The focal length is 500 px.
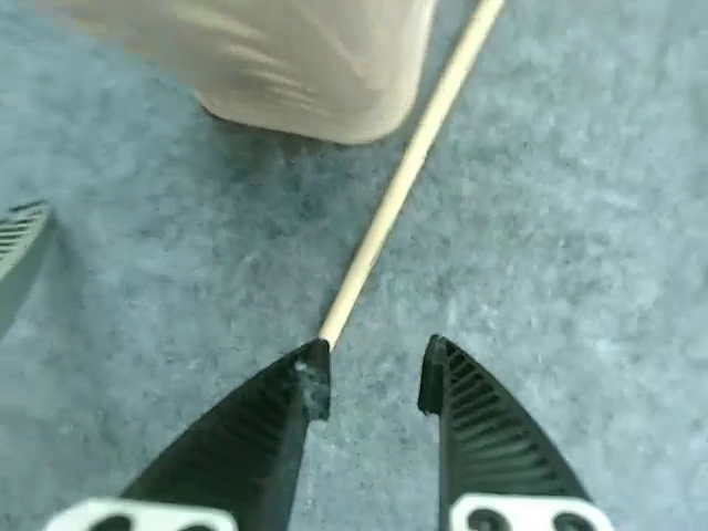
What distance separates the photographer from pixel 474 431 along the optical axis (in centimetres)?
9.4

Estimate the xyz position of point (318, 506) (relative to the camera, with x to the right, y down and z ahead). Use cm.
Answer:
(-1.6, 8.5, 17.8)

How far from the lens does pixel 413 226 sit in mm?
167

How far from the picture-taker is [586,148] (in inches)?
6.21

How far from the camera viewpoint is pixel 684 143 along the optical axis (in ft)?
0.503

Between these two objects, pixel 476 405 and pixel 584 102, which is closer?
pixel 476 405

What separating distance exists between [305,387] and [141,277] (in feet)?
0.334

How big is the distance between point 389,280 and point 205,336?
0.230ft

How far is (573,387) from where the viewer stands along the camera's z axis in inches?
6.36

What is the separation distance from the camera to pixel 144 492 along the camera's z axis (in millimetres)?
79

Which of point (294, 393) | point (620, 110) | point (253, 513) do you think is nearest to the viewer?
point (253, 513)

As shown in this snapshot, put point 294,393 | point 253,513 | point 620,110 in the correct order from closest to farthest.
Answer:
point 253,513
point 294,393
point 620,110

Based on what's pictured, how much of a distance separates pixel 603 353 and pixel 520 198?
0.056 meters

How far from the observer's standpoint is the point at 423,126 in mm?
164

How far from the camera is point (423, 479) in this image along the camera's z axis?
0.171m

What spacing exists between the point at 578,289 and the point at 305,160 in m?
0.099

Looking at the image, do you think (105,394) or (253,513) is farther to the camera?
(105,394)

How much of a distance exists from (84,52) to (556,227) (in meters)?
0.178

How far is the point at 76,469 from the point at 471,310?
0.162 m

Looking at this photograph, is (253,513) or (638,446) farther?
(638,446)

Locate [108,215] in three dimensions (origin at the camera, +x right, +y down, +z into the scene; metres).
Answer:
(-0.094, -0.019, 0.184)

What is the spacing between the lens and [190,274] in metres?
0.181

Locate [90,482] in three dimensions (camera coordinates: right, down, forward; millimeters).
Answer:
(-105, 83, 192)
